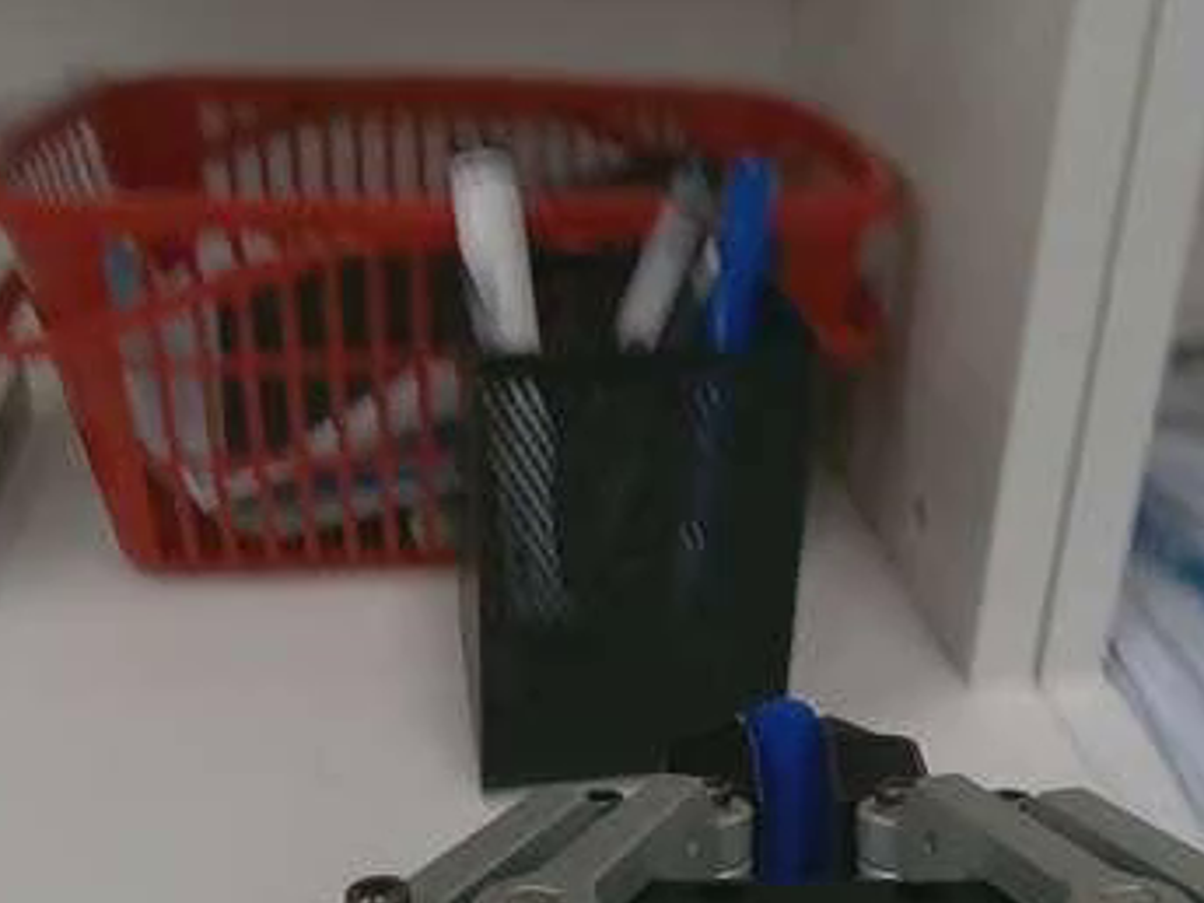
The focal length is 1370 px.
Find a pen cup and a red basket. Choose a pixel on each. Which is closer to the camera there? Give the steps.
Pen cup: at (638, 474), depth ≈ 28.3 cm
Red basket: at (232, 243), depth ≈ 33.3 cm
Comparison: 28.3 < 33.3
Closer to the camera: pen cup
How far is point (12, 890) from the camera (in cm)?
27.6
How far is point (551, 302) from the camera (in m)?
0.335
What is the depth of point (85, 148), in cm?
42.9
